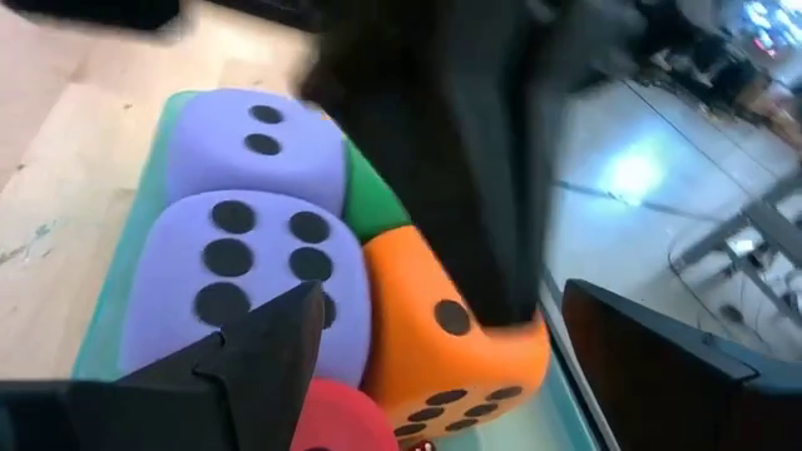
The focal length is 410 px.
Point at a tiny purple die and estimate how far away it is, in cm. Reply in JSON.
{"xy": [238, 243], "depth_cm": 14.1}
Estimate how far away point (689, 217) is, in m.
2.761
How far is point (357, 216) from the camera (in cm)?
19.6
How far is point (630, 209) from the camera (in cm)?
249.5
